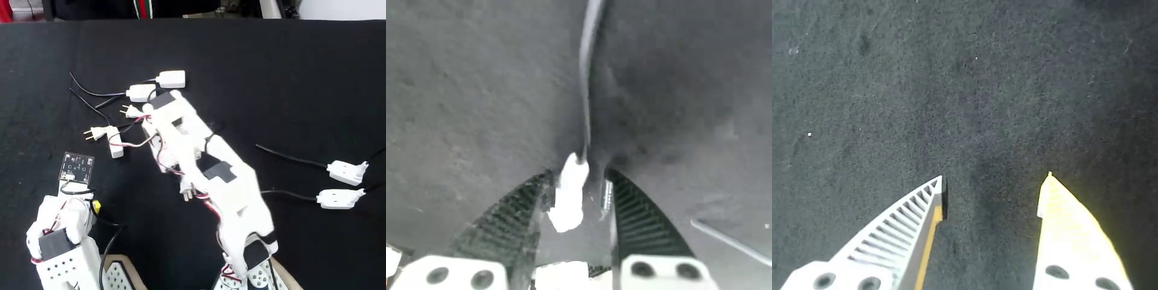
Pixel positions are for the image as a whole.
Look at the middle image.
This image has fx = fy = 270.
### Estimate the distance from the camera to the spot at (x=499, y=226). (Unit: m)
0.092 meters, roughly.

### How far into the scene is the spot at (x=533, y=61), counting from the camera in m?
Roughly 0.084 meters.

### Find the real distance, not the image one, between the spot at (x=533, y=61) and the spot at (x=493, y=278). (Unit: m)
0.063 meters or so.

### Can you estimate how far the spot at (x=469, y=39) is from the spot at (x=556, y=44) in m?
About 0.025 meters apart.

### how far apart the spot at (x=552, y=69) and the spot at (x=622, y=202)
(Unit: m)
0.056 meters

